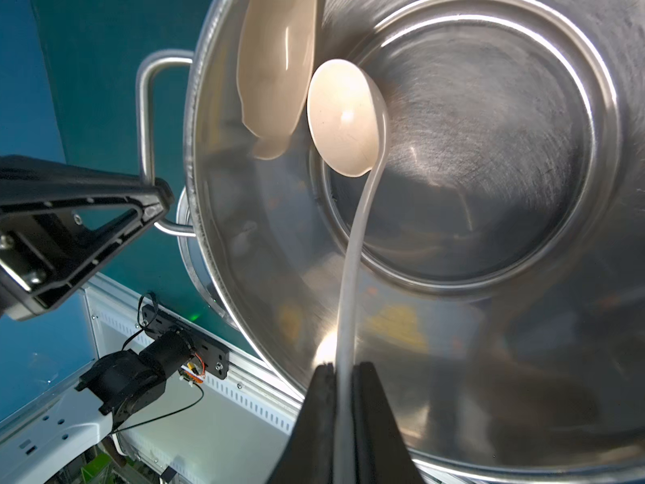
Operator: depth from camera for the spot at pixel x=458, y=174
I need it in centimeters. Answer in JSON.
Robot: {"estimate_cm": 24.8}
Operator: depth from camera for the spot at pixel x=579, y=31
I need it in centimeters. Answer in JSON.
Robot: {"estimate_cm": 18.4}
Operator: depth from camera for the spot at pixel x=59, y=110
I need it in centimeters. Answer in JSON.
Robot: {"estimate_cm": 46.4}
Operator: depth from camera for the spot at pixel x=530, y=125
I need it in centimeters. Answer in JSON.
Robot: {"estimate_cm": 21.4}
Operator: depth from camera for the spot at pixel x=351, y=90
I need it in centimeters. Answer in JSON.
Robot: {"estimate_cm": 18.9}
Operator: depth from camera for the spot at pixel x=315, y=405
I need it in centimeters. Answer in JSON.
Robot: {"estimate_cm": 7.5}
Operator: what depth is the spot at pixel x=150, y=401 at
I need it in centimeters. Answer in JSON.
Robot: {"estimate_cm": 44.7}
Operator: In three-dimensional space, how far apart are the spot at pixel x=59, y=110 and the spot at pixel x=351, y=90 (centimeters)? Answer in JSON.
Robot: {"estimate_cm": 54.2}
